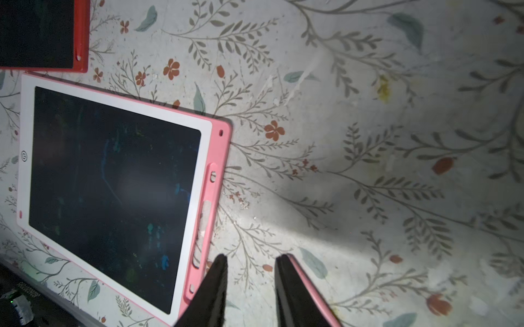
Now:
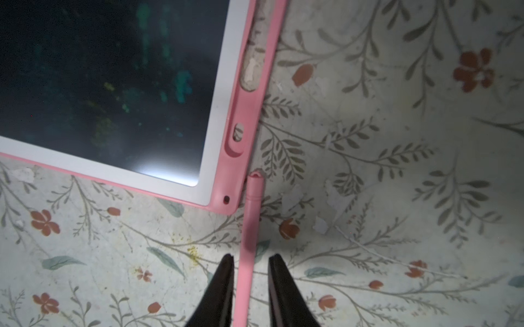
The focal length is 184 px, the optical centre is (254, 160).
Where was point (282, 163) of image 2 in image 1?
[426, 239]
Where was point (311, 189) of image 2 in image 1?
[462, 266]
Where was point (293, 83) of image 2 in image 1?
[433, 172]
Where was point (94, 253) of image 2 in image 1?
[248, 301]
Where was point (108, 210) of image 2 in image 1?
[264, 266]
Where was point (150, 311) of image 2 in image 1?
out of view
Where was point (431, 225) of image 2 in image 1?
out of view
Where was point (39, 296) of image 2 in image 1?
out of view
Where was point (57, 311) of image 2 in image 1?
out of view
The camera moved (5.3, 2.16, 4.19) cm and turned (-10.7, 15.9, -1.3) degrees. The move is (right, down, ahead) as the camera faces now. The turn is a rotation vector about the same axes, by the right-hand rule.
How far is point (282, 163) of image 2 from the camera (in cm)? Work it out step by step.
In image 1: (426, 239)
Lens distortion: small
Corrected for the turn = (426, 239) rotated by (10.7, -15.9, 1.3) degrees = (342, 193)
Disparity in x = 342 - 282 = 60 px
Pixels from centre = 342 - 254 = 88 px
Depth = (focal length · move right - pixels from centre · move ahead) / disparity = (184 · 5.3 - 88 · 4.19) / 60 = (975.2 - 368.72) / 60 = 606.48 / 60 = 10.1 cm
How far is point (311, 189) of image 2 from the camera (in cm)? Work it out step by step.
In image 1: (462, 266)
Lens distortion: small, but non-square pixels can throw off triangulation
Depth by eye ≈ 10.3 cm
